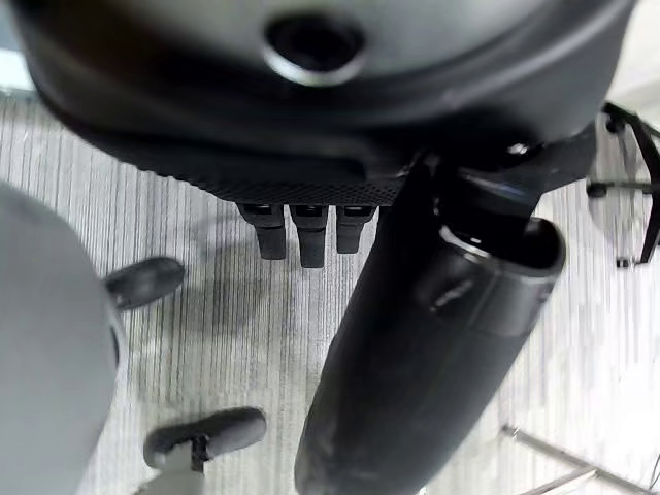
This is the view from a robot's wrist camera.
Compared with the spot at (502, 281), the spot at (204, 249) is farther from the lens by 20.6 in.
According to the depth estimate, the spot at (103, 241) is 20.4 in from the camera.
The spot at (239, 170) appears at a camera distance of 2.7 in.
